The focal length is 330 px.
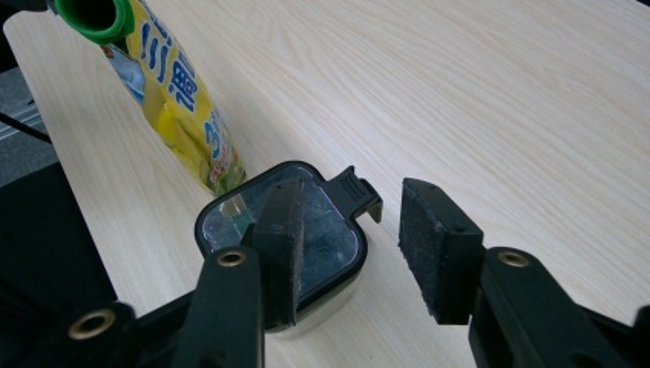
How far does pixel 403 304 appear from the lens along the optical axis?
23.4 cm

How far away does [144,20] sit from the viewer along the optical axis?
14.3 cm

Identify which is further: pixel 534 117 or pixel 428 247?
pixel 534 117

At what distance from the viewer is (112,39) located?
0.111m

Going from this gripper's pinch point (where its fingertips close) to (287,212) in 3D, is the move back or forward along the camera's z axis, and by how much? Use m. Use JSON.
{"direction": "back", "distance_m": 0.030}

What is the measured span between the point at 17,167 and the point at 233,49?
117.9 cm

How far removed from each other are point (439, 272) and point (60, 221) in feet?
1.463

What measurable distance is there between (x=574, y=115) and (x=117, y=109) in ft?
1.430

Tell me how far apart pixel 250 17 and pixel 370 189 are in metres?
0.308

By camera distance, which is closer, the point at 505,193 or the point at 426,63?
the point at 505,193

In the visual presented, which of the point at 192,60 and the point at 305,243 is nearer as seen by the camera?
the point at 305,243

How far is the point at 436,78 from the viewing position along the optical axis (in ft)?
1.088

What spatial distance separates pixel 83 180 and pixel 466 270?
328 mm

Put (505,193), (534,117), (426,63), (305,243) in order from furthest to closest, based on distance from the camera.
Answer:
(426,63) > (534,117) > (505,193) > (305,243)

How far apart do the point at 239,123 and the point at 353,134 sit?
107mm

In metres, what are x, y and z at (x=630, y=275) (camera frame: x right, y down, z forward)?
(0.220, 0.066, 0.237)

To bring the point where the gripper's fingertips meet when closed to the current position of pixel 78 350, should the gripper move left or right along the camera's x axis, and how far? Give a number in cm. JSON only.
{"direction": "left", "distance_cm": 4.7}

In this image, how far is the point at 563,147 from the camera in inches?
11.38

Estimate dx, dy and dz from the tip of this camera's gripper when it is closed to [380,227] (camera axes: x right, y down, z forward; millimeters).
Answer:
(35, 28, 148)

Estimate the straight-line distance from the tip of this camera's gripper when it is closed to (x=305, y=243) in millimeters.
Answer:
60

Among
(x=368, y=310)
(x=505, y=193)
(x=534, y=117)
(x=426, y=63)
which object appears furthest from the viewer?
(x=426, y=63)

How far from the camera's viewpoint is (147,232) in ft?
0.874

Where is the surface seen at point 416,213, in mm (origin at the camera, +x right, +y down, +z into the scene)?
(24, 8, 89)

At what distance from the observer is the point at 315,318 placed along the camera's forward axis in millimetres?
231

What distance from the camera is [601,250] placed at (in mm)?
247

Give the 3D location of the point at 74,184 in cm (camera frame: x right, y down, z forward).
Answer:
(-21.9, 0.1, 29.0)

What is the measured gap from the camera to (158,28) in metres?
0.155
